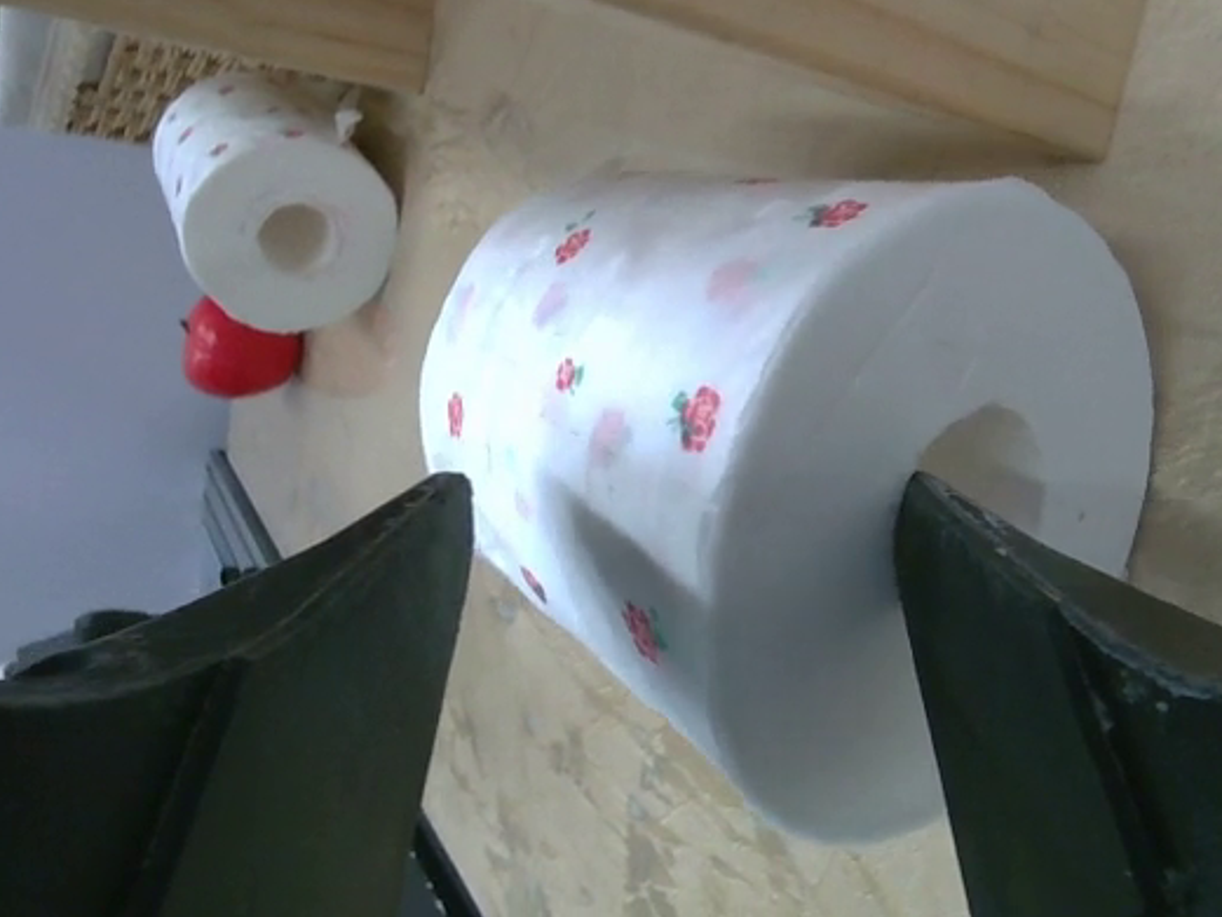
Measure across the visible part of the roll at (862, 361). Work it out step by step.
Physical size ≈ 10.2 cm
Endpoints: (594, 651), (1026, 185)
Size in pixels = sqrt((1026 - 594)^2 + (651 - 185)^2) = 635 px
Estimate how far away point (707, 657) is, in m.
0.124
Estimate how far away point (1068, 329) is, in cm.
15.4
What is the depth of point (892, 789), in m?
0.149
